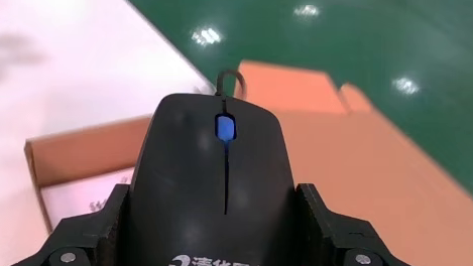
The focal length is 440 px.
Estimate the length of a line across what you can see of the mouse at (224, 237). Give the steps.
Actual size ≈ 5.4 cm
Edge pixels: (124, 237), (294, 237)
Size in pixels = 294 - 124 = 170 px
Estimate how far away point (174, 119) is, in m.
0.151
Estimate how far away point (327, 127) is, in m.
0.433
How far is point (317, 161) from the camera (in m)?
0.378
